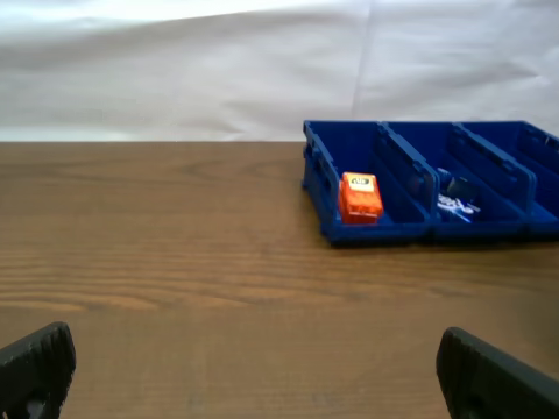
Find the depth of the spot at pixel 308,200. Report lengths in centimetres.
47.1 cm

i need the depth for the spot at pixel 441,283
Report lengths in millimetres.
363 mm

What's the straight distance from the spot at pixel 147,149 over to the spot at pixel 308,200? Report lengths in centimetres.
26.3 cm

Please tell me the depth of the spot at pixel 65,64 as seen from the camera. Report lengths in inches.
19.8 in

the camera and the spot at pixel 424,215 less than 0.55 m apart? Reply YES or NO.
YES

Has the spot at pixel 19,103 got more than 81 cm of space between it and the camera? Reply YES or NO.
NO

